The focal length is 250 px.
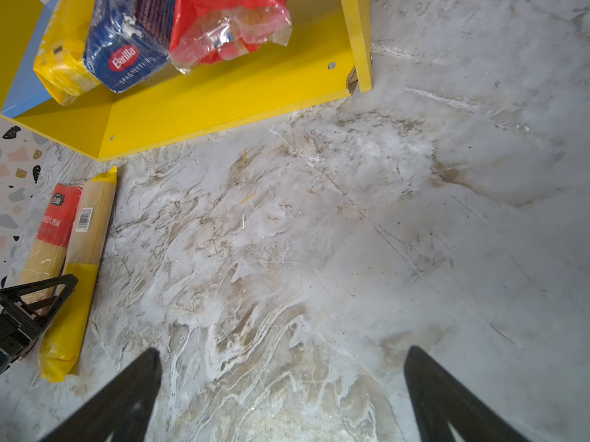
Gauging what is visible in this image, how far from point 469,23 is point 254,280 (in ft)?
1.076

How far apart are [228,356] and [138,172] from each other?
12.96 inches

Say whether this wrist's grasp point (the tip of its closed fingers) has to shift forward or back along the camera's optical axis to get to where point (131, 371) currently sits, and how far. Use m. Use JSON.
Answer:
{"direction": "back", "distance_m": 0.018}

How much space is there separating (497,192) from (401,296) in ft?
0.360

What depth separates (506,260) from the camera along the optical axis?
0.194 meters

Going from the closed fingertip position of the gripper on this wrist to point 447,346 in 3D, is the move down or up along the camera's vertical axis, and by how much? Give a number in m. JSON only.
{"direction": "down", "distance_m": 0.039}

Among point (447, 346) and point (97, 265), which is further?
point (97, 265)

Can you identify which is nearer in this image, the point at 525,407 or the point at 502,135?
the point at 525,407

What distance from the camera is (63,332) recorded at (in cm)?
34.3

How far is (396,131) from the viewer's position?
0.828 feet

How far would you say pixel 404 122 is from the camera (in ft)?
0.826

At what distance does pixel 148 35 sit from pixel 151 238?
0.882ft

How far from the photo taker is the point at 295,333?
9.49 inches

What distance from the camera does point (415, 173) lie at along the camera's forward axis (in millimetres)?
235

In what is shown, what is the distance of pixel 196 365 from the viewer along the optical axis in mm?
275

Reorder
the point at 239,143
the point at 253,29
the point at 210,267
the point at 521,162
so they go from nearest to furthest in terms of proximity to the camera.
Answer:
the point at 253,29, the point at 521,162, the point at 210,267, the point at 239,143

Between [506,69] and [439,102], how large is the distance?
0.181ft

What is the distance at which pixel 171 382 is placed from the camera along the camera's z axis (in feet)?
0.926

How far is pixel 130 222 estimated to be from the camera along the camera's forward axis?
0.388 metres

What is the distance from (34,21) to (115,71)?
15.86 inches

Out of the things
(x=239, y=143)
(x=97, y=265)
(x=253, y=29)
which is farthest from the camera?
(x=97, y=265)

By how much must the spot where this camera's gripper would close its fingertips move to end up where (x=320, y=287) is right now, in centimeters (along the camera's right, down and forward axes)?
(3.0, 1.1, 14.8)

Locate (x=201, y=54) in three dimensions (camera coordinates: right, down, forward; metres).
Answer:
(-0.061, -0.101, 0.156)

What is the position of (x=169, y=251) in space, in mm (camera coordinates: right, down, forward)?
(-176, 40, 337)

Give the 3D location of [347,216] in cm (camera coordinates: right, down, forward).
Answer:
(5.2, -0.5, 25.0)

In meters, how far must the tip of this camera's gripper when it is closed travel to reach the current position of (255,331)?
0.177
